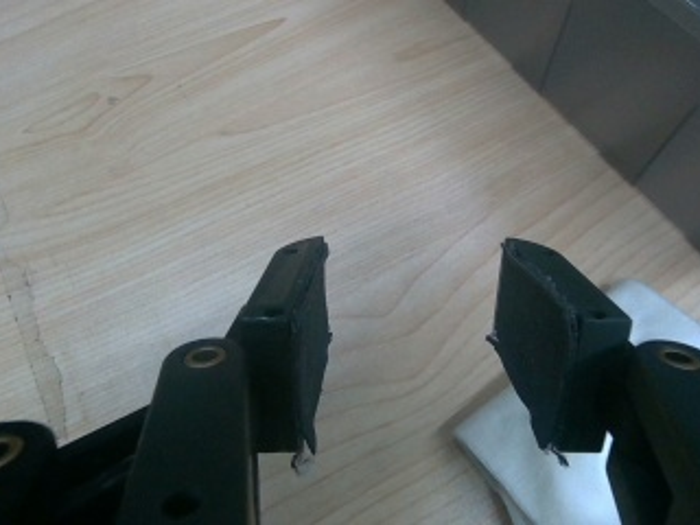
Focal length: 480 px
**Estimate, in the real 3D scene, the distance from the spot at pixel [425, 178] to the spot at pixel [585, 355].**
13.7 centimeters

**Find out if the spot at pixel [127, 246] is farther than 10 centimeters from the camera**
yep

**What's the depth of the spot at pixel [585, 355] in this frame?**
7.3 centimeters

**Say the depth of the spot at pixel [692, 200].**
16.9 centimeters

